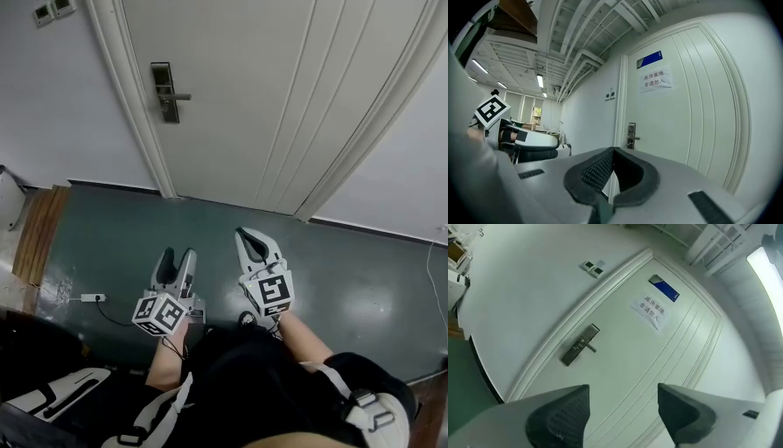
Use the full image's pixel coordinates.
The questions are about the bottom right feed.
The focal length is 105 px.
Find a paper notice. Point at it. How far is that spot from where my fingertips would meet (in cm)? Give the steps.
Where the fingertips would meet: at (630, 382), depth: about 11.0 cm
Paper notice: at (650, 312), depth: about 77.2 cm
Ahead = object depth - fingertip depth = 77.2 - 11.0 = 66.2 cm
Right of the fingertips: about 19.7 cm
Down from the fingertips: about -22.1 cm
Distance = sqrt(ahead^2 + right^2 + down^2) = sqrt(66.2^2 + 19.7^2 + (-22.1)^2) = 72.5 cm
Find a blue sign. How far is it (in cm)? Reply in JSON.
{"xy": [664, 288], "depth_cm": 82.1}
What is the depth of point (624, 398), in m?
0.650
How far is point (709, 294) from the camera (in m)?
0.870
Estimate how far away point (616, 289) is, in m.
0.772
